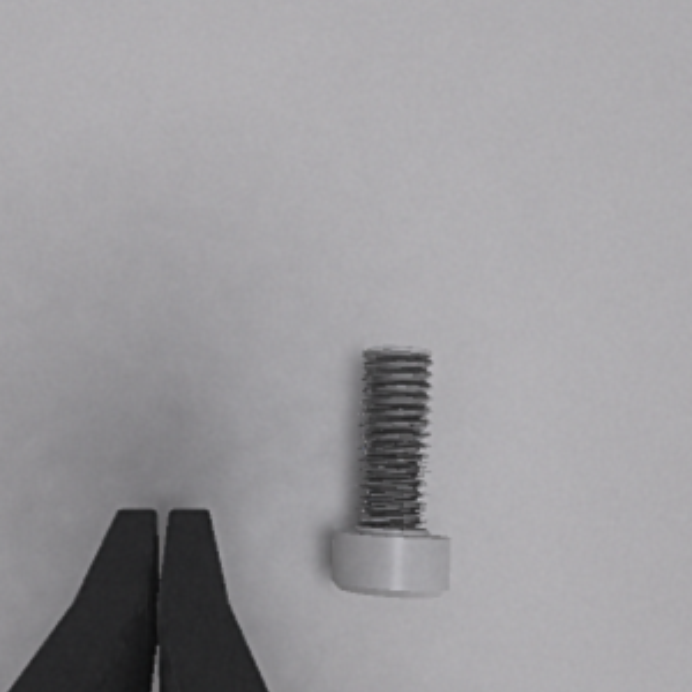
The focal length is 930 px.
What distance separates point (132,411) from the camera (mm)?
about 104 millimetres
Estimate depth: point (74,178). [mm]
about 106 millimetres
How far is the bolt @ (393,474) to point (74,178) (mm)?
about 50 millimetres
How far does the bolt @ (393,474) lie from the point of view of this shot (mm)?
about 98 millimetres
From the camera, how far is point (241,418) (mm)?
about 105 millimetres
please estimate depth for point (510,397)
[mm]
about 110 millimetres
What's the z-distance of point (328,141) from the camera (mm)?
about 111 millimetres
